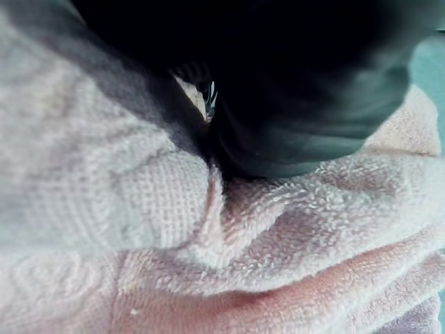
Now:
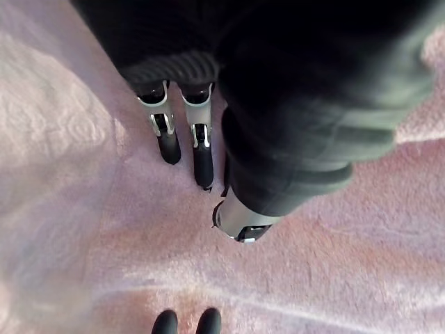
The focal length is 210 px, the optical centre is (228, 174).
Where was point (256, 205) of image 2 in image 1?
on the gripper
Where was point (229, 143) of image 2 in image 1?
on the gripper
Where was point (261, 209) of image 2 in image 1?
on the gripper
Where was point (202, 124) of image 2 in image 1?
moved
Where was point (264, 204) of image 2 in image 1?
on the gripper
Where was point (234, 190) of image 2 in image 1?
on the gripper
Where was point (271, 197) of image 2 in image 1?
on the gripper
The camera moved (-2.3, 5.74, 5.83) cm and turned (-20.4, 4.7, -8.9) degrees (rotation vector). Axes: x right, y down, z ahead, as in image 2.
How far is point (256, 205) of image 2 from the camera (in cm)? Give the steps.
Same point in image 1: it moves with the camera, so can't triangulate
Estimated depth ≈ 7.1 cm
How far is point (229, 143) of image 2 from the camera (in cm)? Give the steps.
Same point in image 1: it moves with the camera, so can't triangulate
Estimated depth ≈ 7.1 cm
